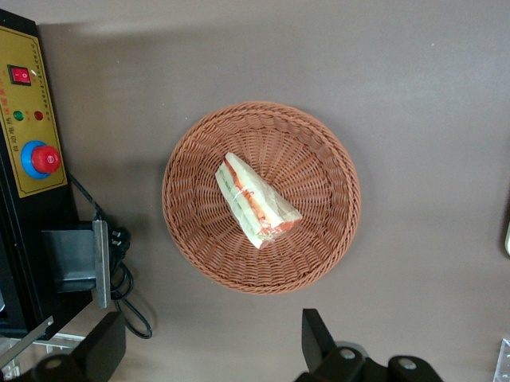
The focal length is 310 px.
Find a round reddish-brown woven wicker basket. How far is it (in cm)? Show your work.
Position in the image: (285, 145)
Edges: (162, 198), (359, 198)
Apparent size = 359 - 162 = 197 px
Physical size ≈ 29.0 cm
Distance = focal length · physical size / apparent size = 310 · 29.0 / 197 = 45.6 cm
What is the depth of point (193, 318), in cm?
58.3
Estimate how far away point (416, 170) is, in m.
0.470
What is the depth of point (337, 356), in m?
0.104
